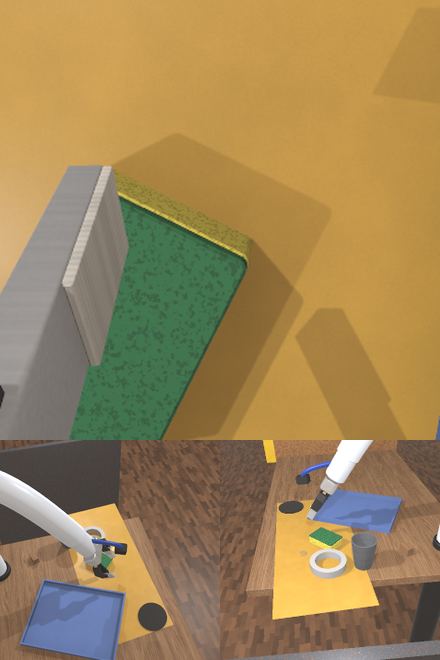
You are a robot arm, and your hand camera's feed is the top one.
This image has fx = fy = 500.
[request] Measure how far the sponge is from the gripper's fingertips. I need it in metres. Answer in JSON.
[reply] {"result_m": 0.08}
